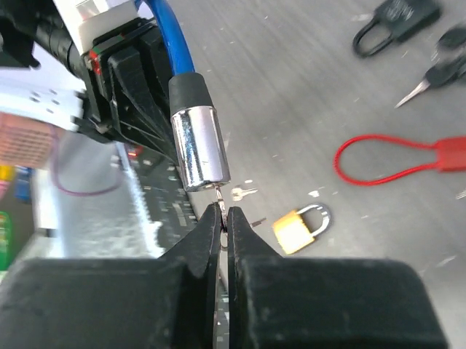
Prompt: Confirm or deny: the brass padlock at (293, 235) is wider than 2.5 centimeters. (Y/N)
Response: Y.

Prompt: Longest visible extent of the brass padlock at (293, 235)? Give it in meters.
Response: 0.075 meters, roughly.

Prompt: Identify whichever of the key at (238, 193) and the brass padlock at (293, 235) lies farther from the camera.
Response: The key, I'd say.

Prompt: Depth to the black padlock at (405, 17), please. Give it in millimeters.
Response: Close to 317 millimeters.

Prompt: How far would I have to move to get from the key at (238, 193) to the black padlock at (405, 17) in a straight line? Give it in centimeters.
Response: They're about 30.5 centimeters apart.

